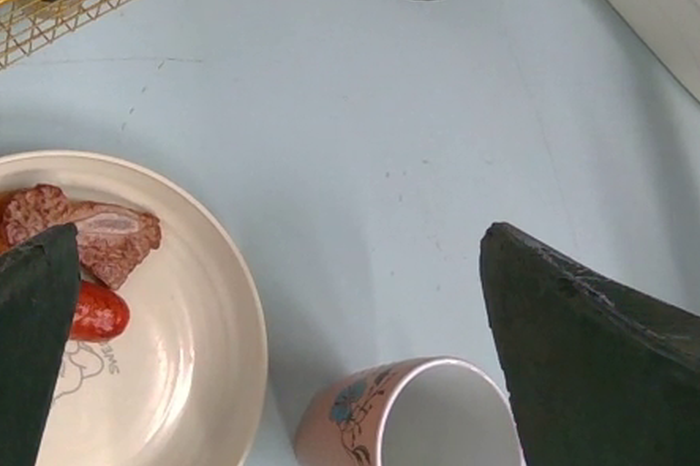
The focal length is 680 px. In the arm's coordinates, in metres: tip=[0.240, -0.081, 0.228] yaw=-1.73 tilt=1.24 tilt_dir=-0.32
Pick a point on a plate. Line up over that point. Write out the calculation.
Plate: pixel (157, 395)
Going straight down, the gripper lands at: (106, 317)
Error right in the image ≈ 0.033 m
Error up in the image ≈ -0.035 m
Image right, in the arm's axes = (cos(yaw), sin(yaw)) = (cos(-1.73), sin(-1.73)) = (-0.159, -0.987)
Image up, in the arm's axes = (-sin(yaw), cos(yaw)) = (0.987, -0.159)
Move = error right × image right + error up × image up = 0.033 × (-0.159, -0.987) + (-0.035) × (0.987, -0.159) = (-0.040, -0.027) m
Target = tip + move = (0.240, -0.081) + (-0.040, -0.027) = (0.200, -0.108) m
Distance to move = √((-0.040)² + (-0.027)²) = 0.048 m
Lined up to begin with (within 0.02 m)? 0.048 ≥ 0.02, so no
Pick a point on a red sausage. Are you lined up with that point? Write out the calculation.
Red sausage: pixel (101, 308)
Going straight down, the gripper lands at: (106, 317)
Error right in the image ≈ -0.003 m
Error up in the image ≈ 0.004 m
Image right, in the arm's axes = (cos(yaw), sin(yaw)) = (cos(-1.73), sin(-1.73)) = (-0.159, -0.987)
Image up, in the arm's axes = (-sin(yaw), cos(yaw)) = (0.987, -0.159)
Move = error right × image right + error up × image up = -0.003 × (-0.159, -0.987) + 0.004 × (0.987, -0.159) = (0.004, 0.002) m
Target = tip + move = (0.240, -0.081) + (0.004, 0.002) = (0.244, -0.079) m
Distance to move = √(0.004² + 0.002²) = 0.004 m
Lined up (within 0.02 m)? 0.004 < 0.02, so yes
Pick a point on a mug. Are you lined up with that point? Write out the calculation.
Mug: pixel (408, 450)
Going straight down, the gripper lands at: (106, 317)
Error right in the image ≈ 0.161 m
Error up in the image ≈ -0.063 m
Image right, in the arm's axes = (cos(yaw), sin(yaw)) = (cos(-1.73), sin(-1.73)) = (-0.159, -0.987)
Image up, in the arm's axes = (-sin(yaw), cos(yaw)) = (0.987, -0.159)
Move = error right × image right + error up × image up = 0.161 × (-0.159, -0.987) + (-0.063) × (0.987, -0.159) = (-0.088, -0.149) m
Target = tip + move = (0.240, -0.081) + (-0.088, -0.149) = (0.152, -0.230) m
Distance to move = √((-0.088)² + (-0.149)²) = 0.173 m
Lined up (within 0.02 m)? 0.173 ≥ 0.02, so no
